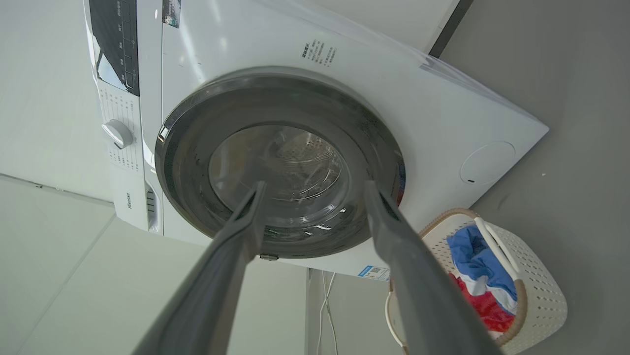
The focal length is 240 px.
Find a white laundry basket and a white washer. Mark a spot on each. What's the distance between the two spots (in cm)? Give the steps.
White laundry basket: at (541, 311), depth ~ 33.2 cm
White washer: at (257, 90), depth ~ 34.8 cm
Offset in the image plane ~ 51.8 cm
Depth offset = 34.8 - 33.2 = 1.6 cm
Total distance = sqrt(offset in the image plane**2 + depth offset**2) = sqrt(51.8**2 + 1.6**2) = 51.8 cm
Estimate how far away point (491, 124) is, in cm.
44.3
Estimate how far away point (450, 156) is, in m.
0.484
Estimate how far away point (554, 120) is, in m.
0.472
